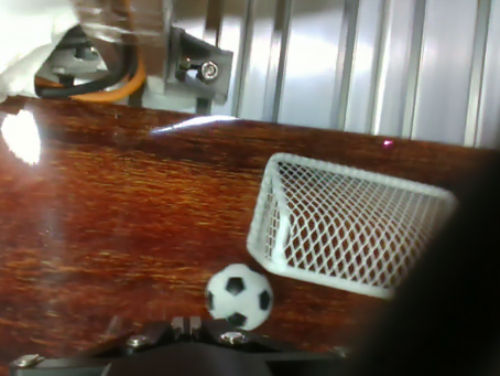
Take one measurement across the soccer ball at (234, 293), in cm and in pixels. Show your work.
Real size: about 3.6 cm
Edges: (208, 283), (271, 308)
Apparent size = sqrt((271 - 208)^2 + (308 - 283)^2) = 68 px
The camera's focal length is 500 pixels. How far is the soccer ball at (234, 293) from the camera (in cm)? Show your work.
Depth = focal length * real size / apparent size = 500 * 3.6 / 68 = 26.5 cm
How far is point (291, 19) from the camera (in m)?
0.293
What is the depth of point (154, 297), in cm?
28.5
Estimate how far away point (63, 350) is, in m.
0.282
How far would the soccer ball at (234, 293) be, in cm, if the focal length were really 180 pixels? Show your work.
Depth = focal length * real size / apparent size = 180 * 3.6 / 68 = 9.5 cm
